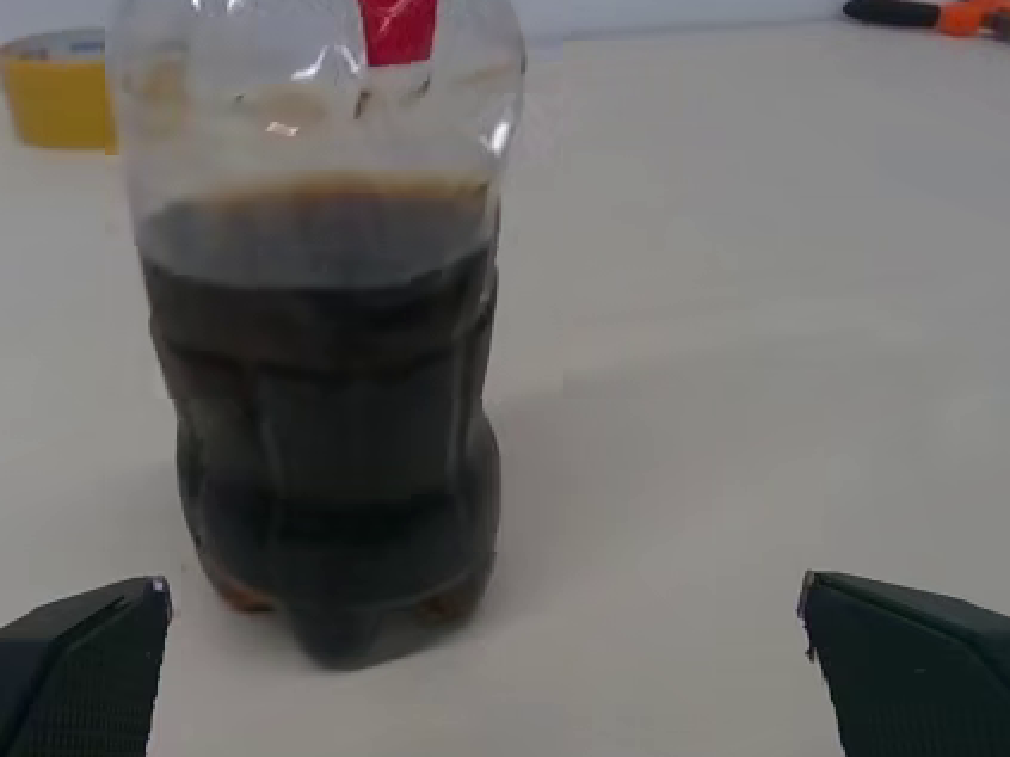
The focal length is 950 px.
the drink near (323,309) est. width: 5 centimeters
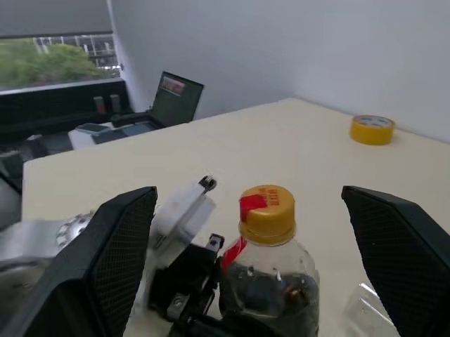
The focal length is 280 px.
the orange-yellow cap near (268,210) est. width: 3 centimeters
